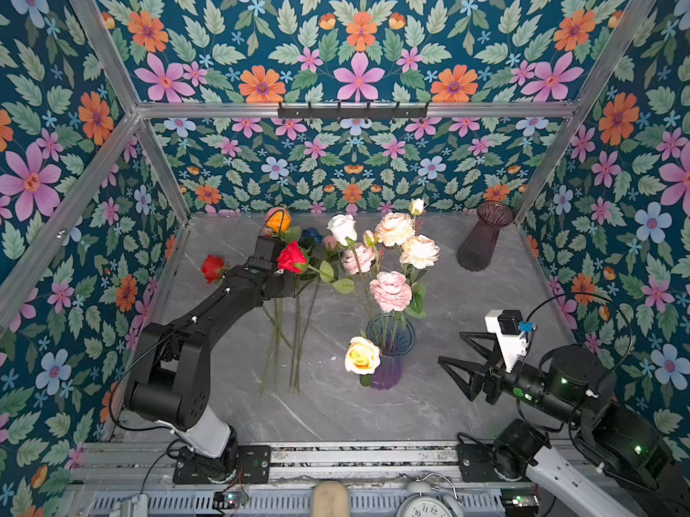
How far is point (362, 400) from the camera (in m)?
0.837
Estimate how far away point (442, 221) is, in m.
1.216
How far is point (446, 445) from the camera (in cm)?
78.2
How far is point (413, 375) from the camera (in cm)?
87.5
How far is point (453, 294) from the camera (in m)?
1.028
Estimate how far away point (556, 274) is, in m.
1.073
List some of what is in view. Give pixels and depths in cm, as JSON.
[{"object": "aluminium mounting rail", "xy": [414, 462], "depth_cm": 76.7}, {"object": "dark purple glass vase", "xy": [476, 253], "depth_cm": 107.8}]
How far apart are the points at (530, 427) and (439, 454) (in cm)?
20.4
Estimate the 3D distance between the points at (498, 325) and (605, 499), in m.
0.343
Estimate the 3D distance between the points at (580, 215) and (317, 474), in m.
0.945
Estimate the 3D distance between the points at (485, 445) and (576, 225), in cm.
64.6
